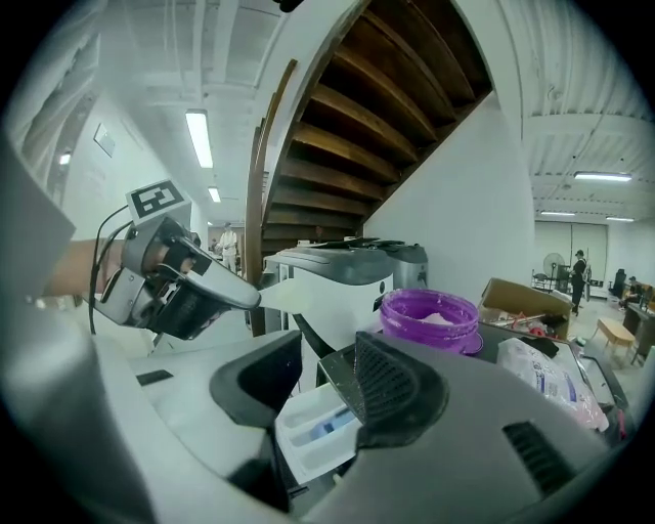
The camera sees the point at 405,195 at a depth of 147.5 centimetres.
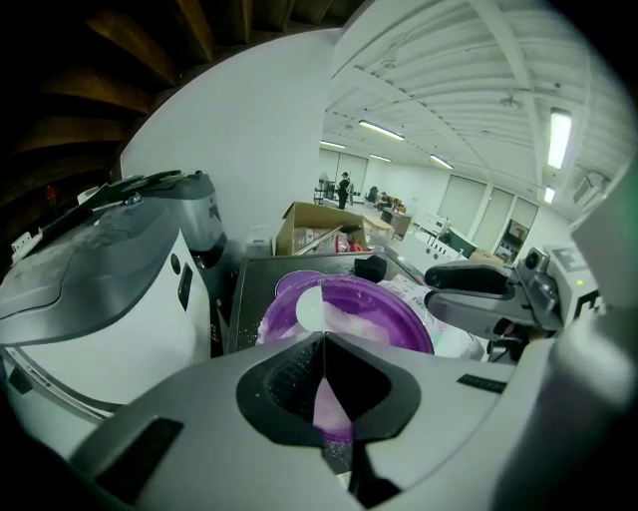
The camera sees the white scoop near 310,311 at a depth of 13.4 centimetres.
